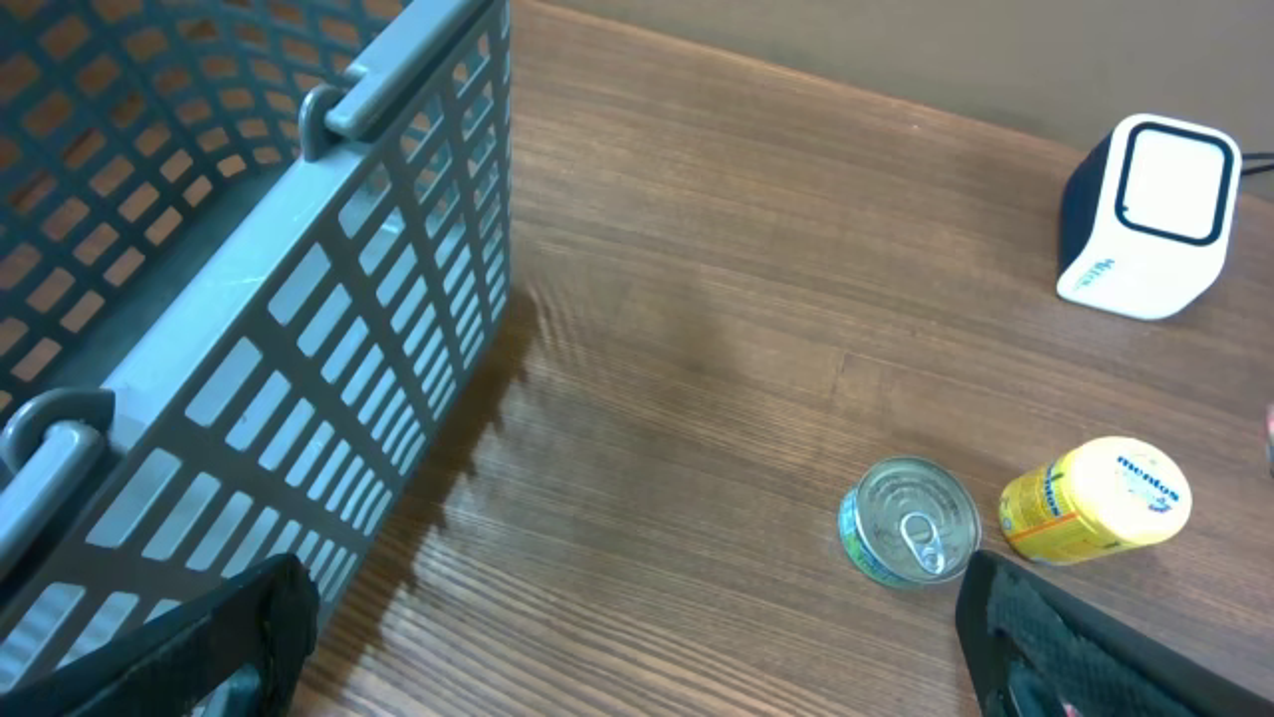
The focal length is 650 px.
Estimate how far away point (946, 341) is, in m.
0.475
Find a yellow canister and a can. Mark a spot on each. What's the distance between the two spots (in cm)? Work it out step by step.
Yellow canister: pixel (1099, 504), depth ≈ 33.1 cm
Can: pixel (908, 520), depth ≈ 38.1 cm
Difference across the image ≈ 8.2 cm
Depth difference = 38.1 − 33.1 = 5.0 cm
Total distance = √(difference across the image² + depth difference²) = √(8.2² + 5.0²) = 9.6 cm
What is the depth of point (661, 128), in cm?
56.1
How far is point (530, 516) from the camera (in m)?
0.404
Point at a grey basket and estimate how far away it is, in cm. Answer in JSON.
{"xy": [253, 295], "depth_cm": 15.3}
